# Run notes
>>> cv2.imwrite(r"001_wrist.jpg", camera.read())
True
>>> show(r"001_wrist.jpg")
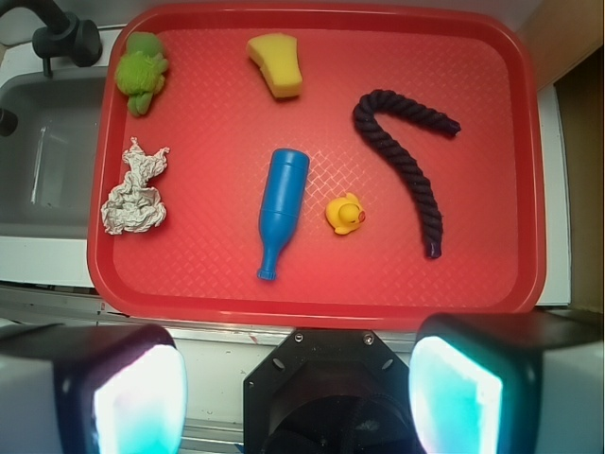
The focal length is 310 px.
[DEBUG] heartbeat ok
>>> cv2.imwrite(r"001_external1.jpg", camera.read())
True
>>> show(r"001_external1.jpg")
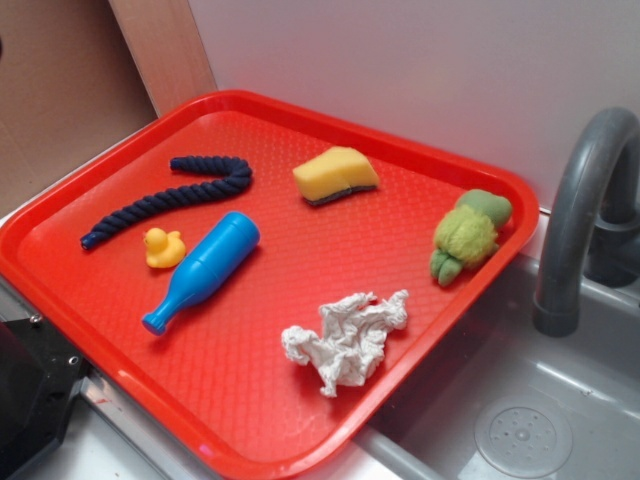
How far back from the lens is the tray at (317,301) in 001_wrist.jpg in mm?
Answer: 291
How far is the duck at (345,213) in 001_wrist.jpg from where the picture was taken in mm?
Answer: 278
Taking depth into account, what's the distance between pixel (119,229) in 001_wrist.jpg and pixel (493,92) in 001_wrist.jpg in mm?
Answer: 399
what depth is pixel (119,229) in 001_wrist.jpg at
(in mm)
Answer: 301
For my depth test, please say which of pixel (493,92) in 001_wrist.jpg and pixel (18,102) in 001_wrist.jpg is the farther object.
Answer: pixel (18,102) in 001_wrist.jpg
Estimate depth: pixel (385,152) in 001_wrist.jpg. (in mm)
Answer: 285
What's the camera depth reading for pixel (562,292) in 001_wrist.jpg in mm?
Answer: 281
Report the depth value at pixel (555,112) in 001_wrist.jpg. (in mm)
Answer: 293
